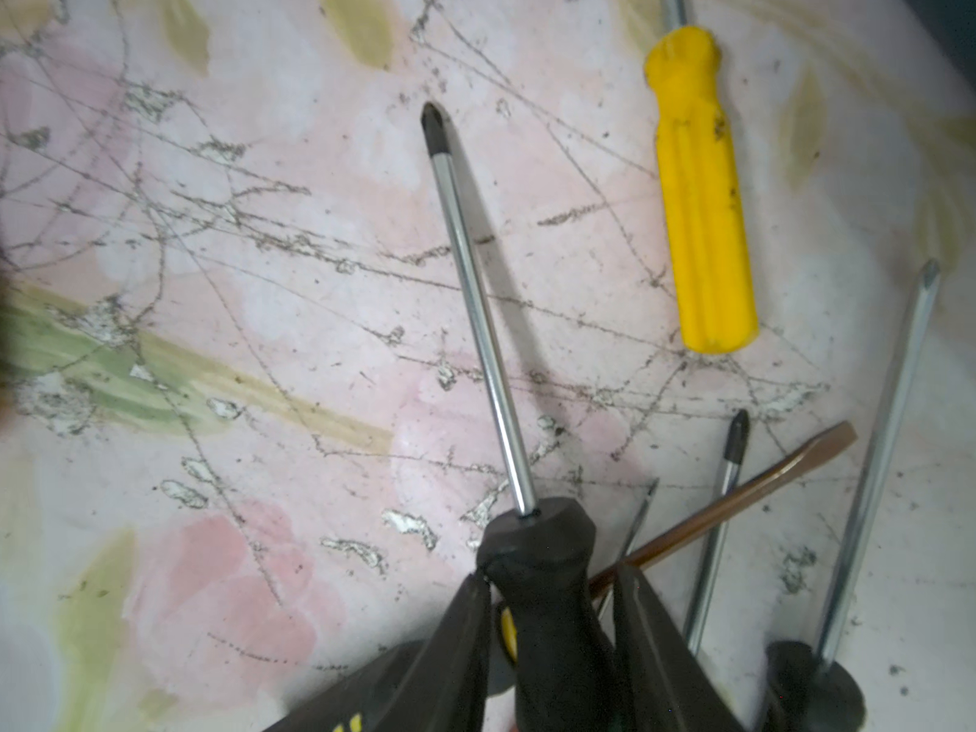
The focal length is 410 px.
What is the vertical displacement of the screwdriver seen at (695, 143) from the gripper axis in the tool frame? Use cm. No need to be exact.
up by 9 cm
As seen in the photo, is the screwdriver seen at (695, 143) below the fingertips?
no
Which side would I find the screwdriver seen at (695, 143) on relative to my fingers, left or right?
right
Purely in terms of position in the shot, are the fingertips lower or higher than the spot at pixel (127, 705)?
higher
